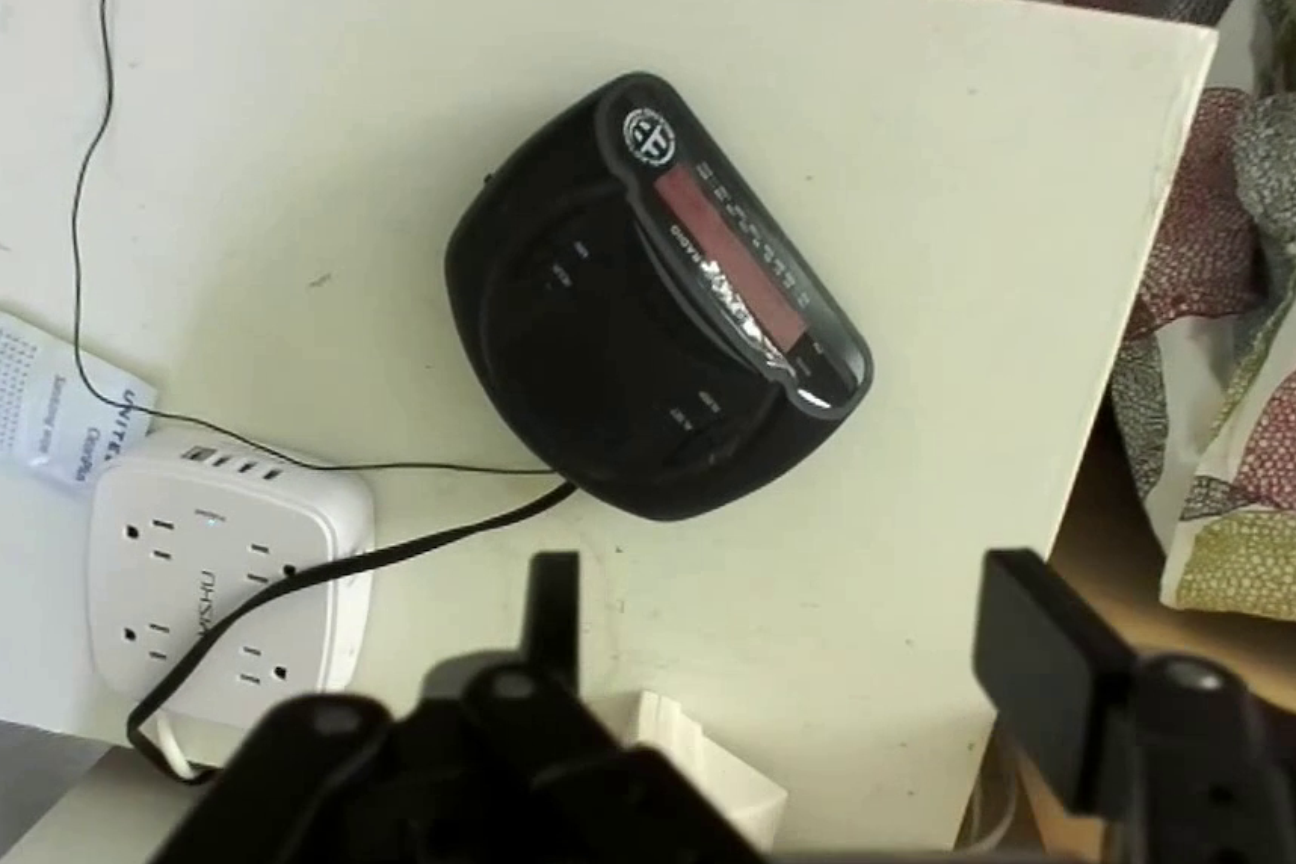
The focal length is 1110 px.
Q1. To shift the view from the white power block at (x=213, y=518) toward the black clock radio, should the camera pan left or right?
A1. right

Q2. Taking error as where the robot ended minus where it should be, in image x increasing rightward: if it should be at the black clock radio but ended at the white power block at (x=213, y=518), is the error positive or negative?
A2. negative

